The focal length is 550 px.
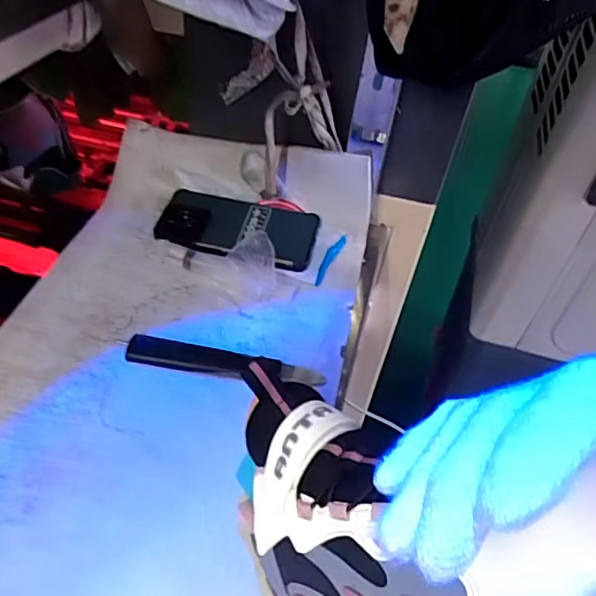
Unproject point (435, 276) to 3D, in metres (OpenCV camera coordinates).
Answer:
(0.200, -0.031, 0.808)

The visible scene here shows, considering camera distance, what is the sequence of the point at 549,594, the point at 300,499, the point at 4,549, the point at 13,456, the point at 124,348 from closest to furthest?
the point at 549,594 → the point at 300,499 → the point at 4,549 → the point at 13,456 → the point at 124,348

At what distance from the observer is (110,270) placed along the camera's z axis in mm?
533

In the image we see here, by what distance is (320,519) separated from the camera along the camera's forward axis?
248 millimetres

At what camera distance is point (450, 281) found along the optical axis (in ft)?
2.688

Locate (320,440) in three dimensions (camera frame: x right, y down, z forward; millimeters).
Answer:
(11, 70, 270)

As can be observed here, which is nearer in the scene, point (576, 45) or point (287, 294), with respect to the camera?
point (287, 294)

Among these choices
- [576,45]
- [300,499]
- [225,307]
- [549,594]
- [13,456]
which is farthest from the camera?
[576,45]

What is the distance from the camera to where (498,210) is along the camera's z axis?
76.7 cm

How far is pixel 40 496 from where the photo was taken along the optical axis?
36.9 centimetres

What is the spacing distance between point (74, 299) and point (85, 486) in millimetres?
190

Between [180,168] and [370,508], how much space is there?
48.6 centimetres

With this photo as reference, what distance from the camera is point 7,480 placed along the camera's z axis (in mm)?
372

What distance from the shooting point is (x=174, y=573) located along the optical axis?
0.348 m

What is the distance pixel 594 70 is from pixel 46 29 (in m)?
0.587

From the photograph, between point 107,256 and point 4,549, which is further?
point 107,256

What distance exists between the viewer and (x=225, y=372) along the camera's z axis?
1.493 ft

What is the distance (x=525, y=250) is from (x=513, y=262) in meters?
0.022

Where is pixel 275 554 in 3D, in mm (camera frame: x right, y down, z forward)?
(-12, 135, 284)

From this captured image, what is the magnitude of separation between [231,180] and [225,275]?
14.8 centimetres

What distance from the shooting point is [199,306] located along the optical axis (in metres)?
0.517

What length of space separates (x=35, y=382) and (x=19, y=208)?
33.0 cm
